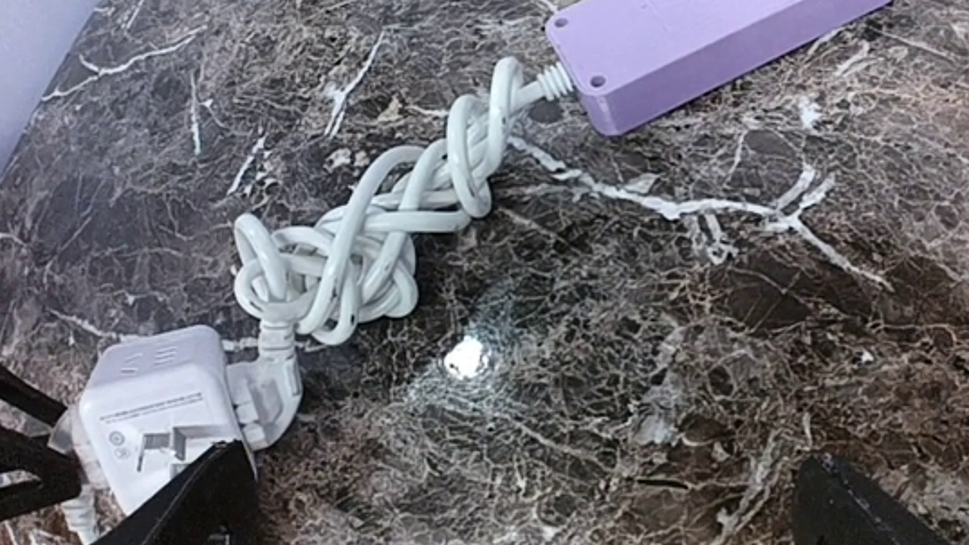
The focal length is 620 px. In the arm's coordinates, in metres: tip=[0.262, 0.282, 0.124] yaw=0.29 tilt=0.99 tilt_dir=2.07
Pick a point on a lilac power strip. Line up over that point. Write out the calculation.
Lilac power strip: pixel (686, 27)
Going straight down, the gripper lands at: (648, 497)
Offset right in the picture: about 0.033 m
Offset up in the picture: about 0.164 m
Picture right, in the arm's axes = (cos(yaw), sin(yaw)) = (cos(0.29), sin(0.29)) = (0.958, 0.286)
Picture up, in the arm's axes = (-sin(yaw), cos(yaw)) = (-0.286, 0.958)
Move = offset right * picture right + offset up * picture up = 0.033 * (0.958, 0.286) + 0.164 * (-0.286, 0.958) = (-0.015, 0.167) m
New position = tip + move = (0.262, 0.282) + (-0.015, 0.167) = (0.247, 0.449) m
Length of the move = sqrt((-0.015)^2 + 0.167^2) = 0.168 m
Lined up before moving (within 0.02 m)? 0.168 >= 0.02, so no
